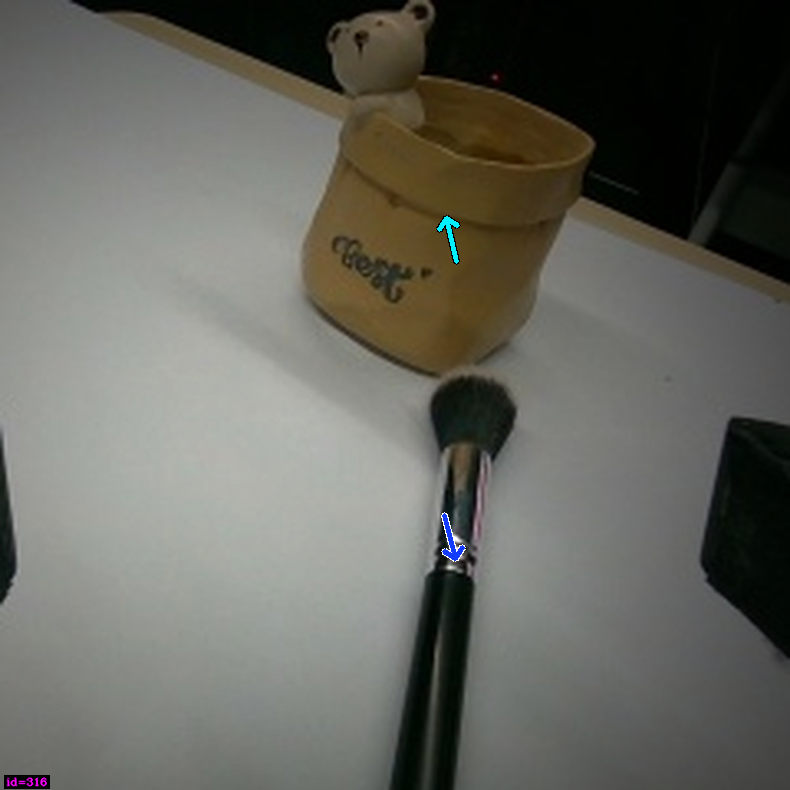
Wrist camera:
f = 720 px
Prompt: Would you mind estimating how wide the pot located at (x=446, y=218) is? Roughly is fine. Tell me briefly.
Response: 74 millimeters or so.

